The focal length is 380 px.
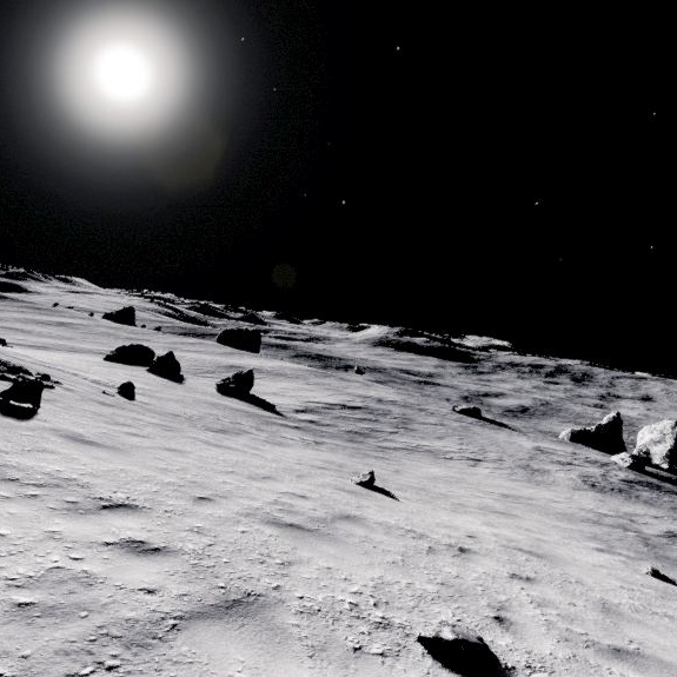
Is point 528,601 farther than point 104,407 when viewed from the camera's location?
No

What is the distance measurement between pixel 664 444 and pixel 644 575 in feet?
129

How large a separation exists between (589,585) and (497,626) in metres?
4.04

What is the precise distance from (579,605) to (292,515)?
4.44m

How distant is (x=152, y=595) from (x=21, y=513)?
1.70 meters

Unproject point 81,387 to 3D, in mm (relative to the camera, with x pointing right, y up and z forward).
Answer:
(-9256, -1826, 13309)

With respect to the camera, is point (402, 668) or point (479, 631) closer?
point (402, 668)

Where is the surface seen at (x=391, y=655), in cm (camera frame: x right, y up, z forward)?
(42, -254, 307)

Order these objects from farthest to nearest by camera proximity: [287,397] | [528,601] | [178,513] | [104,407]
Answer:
[287,397] → [104,407] → [528,601] → [178,513]

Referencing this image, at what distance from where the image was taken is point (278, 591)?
11.6ft

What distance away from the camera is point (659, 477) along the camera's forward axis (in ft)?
107

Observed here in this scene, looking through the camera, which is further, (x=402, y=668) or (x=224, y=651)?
(x=402, y=668)

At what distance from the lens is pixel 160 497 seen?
5.11 m

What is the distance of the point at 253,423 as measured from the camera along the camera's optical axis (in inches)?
722

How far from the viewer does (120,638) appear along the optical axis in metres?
2.32

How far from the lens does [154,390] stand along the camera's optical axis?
19994mm

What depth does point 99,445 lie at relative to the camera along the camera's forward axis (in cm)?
677

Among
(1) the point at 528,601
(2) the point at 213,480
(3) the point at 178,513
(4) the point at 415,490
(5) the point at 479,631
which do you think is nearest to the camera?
(5) the point at 479,631

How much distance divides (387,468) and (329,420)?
1027cm

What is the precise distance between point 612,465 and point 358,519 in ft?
112

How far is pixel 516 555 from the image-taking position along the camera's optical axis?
7.79 m

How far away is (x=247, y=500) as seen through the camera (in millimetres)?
6195

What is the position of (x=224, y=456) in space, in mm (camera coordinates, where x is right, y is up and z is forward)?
(-2849, -2951, 9320)
